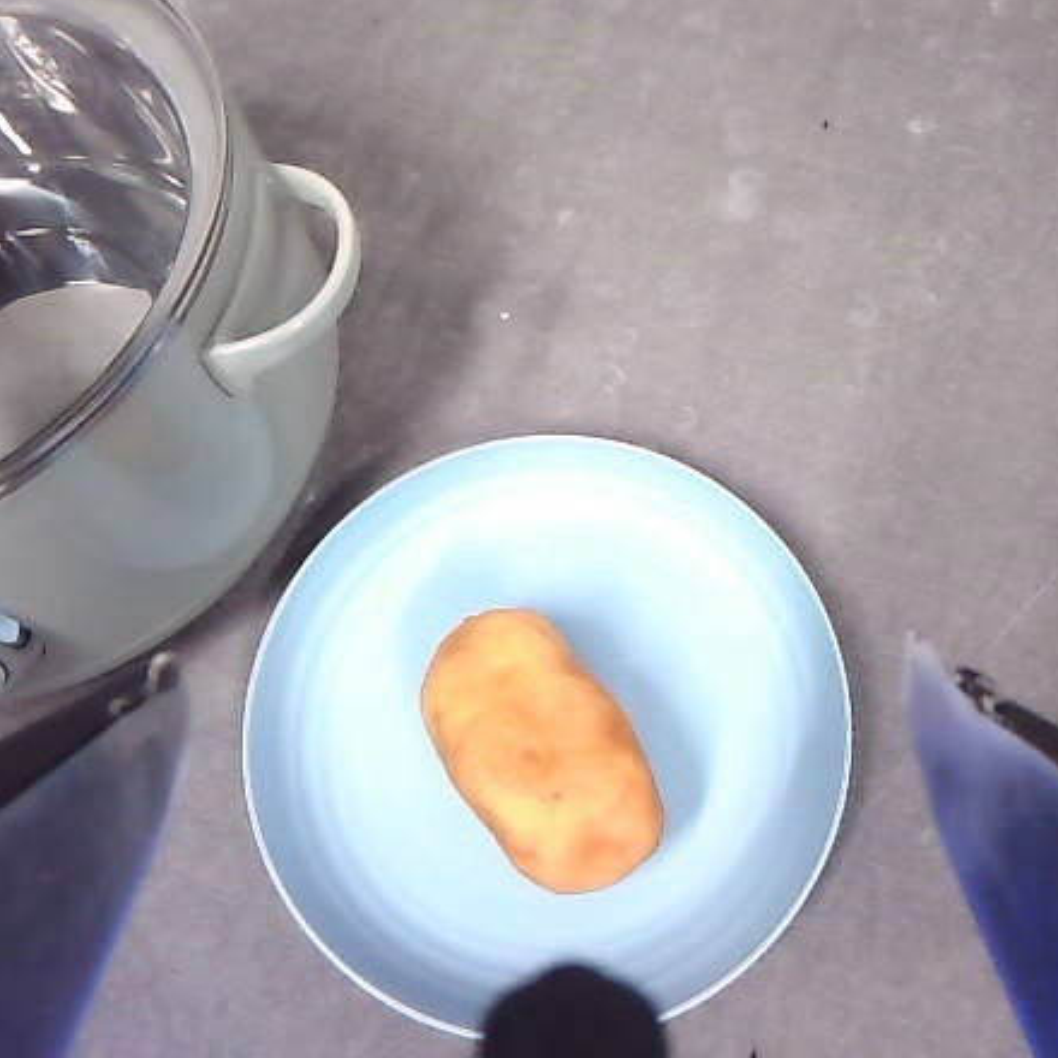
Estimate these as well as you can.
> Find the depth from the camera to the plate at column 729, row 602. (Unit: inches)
The plate at column 729, row 602 is at a depth of 15.1in.
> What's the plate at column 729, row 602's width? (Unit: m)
The span of the plate at column 729, row 602 from edge to edge is 0.198m.
